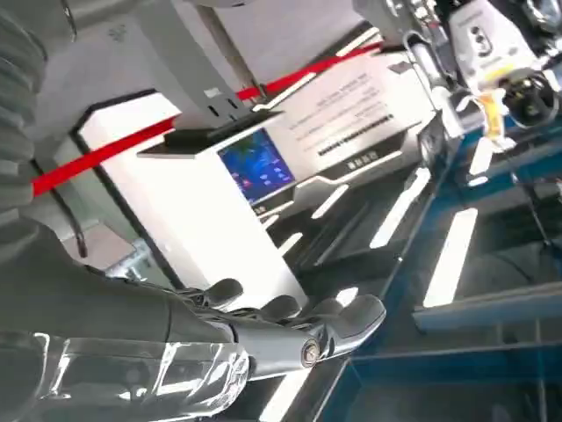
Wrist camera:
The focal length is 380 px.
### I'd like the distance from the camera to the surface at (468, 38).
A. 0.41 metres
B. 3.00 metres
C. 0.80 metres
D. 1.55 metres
D.

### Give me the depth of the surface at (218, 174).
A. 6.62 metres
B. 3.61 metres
B.

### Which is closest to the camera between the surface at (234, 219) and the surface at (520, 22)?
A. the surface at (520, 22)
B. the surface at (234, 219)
A.

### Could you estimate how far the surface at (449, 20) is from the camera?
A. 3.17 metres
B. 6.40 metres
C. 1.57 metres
C.

